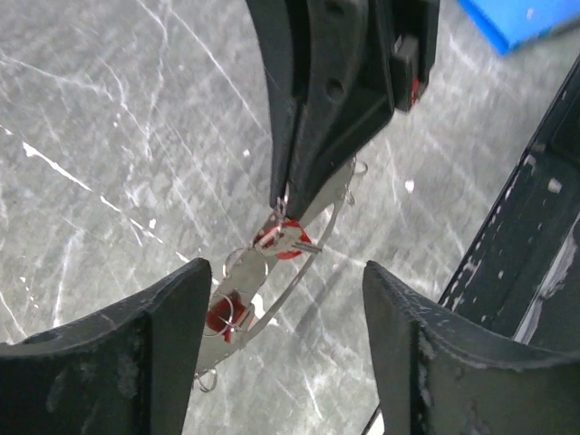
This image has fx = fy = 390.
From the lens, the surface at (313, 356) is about 32.3cm away.
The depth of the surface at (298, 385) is 31.7cm.
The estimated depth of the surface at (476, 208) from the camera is 35.0cm.
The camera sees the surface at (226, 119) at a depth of 40.3cm.
